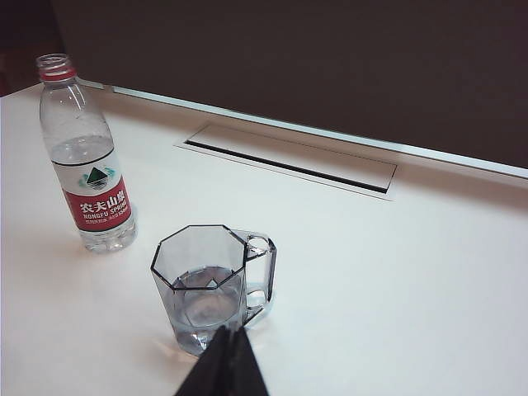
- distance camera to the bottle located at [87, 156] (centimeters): 39.0
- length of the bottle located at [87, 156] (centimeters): 22.6
